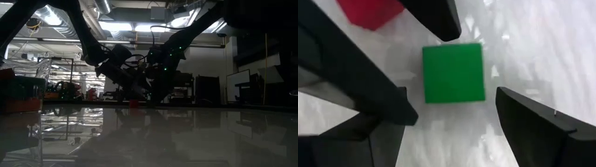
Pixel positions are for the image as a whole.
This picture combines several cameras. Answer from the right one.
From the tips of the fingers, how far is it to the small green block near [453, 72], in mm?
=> 14mm.
